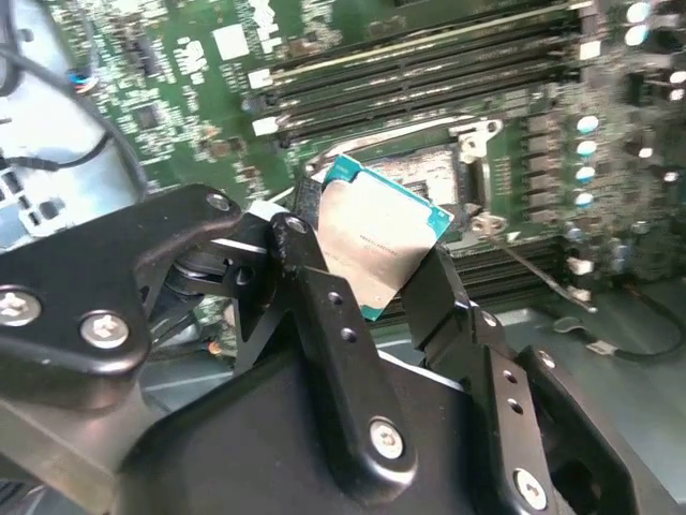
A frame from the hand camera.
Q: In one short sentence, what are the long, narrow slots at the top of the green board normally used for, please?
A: They are normally used to hold a computer's memory modules.
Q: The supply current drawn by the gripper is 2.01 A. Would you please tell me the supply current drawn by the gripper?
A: 2.01 A
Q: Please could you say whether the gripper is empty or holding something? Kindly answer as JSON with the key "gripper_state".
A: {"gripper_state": "holding something"}
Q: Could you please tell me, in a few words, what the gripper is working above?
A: A green computer motherboard
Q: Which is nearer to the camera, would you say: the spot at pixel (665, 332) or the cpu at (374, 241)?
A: cpu at (374, 241)
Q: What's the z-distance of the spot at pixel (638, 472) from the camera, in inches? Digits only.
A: 3.4
